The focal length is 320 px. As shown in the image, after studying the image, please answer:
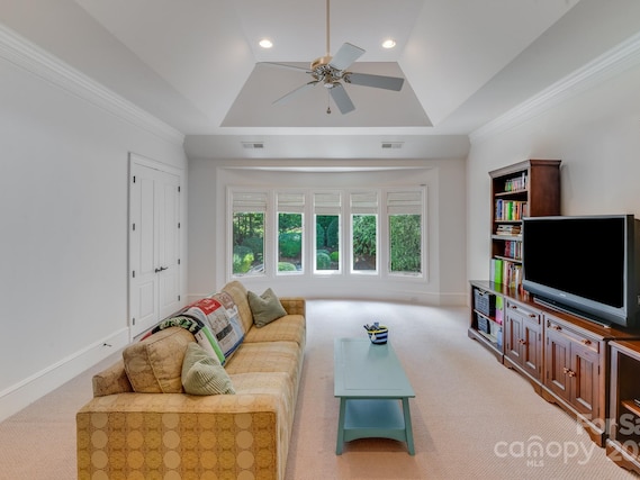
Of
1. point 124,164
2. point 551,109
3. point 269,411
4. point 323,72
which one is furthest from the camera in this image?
point 124,164

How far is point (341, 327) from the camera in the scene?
452 cm

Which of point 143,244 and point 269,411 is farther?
point 143,244

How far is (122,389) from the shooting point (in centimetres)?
174

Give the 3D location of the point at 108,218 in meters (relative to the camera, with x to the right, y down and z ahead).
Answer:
(-2.45, -0.25, 3.81)

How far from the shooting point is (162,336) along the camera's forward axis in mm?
1915

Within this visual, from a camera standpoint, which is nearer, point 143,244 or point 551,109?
point 551,109

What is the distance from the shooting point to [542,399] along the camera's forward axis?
2.64 m

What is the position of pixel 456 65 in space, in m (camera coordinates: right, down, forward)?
(1.43, -1.82, 3.27)

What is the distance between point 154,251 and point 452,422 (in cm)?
436

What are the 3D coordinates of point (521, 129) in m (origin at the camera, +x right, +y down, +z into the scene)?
(2.56, -1.40, 3.93)

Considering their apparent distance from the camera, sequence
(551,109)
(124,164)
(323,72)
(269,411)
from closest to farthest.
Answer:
(269,411) < (323,72) < (551,109) < (124,164)

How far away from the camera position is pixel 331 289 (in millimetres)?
6280

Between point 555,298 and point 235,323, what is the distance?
9.41 ft

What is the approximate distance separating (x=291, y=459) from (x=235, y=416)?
765 mm

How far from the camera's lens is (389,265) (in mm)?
6166

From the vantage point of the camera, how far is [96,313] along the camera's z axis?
359cm

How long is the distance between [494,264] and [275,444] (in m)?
3.44

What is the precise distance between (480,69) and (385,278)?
3.93 metres

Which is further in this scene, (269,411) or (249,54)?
(249,54)

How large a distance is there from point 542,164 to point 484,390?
7.61 feet

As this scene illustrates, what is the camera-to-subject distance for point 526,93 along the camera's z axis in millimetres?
3454

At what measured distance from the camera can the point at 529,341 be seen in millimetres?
2891
